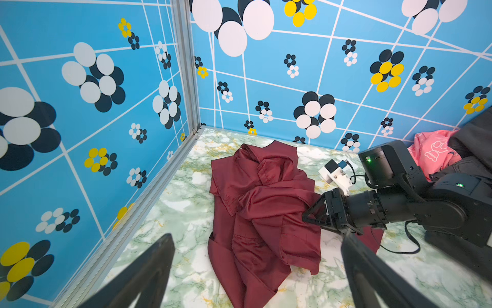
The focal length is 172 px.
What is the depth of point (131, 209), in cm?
43.9
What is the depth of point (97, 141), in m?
0.332
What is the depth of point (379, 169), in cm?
29.4
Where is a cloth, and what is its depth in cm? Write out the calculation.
Pixel: (265, 191)
Edges: (213, 224), (310, 224)
Size in the image = 310 - 213 = 97 px
Real size ≈ 20.6 cm
Depth = focal length * real size / size in the image = 172 * 20.6 / 97 = 36.5 cm
